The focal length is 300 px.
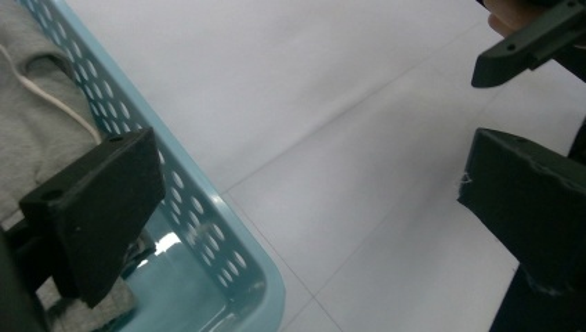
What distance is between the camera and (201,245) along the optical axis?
0.518 feet

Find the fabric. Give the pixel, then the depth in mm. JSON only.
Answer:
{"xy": [31, 139], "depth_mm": 147}

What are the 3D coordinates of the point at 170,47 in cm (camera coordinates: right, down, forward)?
(-10.7, -10.3, 26.0)

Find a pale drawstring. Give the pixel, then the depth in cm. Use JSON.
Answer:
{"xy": [51, 97], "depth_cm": 14.8}

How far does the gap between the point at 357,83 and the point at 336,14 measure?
0.111m

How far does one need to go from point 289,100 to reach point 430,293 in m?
0.193

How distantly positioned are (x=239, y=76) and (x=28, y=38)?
148 millimetres

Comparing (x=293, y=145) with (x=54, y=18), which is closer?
(x=54, y=18)

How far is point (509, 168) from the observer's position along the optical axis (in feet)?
0.220

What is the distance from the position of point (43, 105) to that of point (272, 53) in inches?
7.75

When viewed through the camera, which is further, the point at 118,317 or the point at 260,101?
the point at 260,101

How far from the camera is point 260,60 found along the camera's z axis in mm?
286

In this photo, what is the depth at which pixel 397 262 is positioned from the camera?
8.85 inches

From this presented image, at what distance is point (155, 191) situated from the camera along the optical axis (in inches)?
3.09

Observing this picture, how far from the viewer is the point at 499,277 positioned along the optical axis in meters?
0.246

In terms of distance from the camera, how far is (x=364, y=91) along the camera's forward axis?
1.009 ft

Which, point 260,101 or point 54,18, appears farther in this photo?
point 260,101

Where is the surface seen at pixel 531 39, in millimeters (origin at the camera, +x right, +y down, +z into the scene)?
(97, -52, 122)

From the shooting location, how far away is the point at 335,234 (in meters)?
0.221
